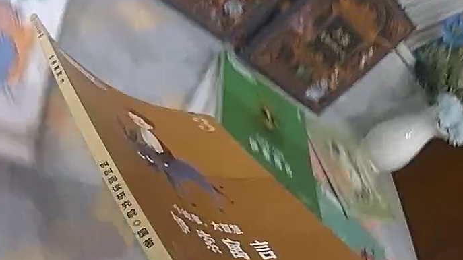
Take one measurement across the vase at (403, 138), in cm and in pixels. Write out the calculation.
Actual size ≈ 8.1 cm
Opposite edges: (391, 118), (414, 156)
Size in pixels = sqrt((414 - 391)^2 + (156 - 118)^2) = 44 px
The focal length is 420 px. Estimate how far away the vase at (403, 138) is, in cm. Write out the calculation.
Distance from the camera = focal length * actual size / size in pixels = 420 * 8.1 / 44 = 77.3 cm
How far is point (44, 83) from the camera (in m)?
0.270
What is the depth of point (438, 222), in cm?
74.3
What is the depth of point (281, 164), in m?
0.470
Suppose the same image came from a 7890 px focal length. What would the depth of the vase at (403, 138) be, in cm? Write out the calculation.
Distance from the camera = focal length * actual size / size in pixels = 7890 * 8.1 / 44 = 1452.5 cm
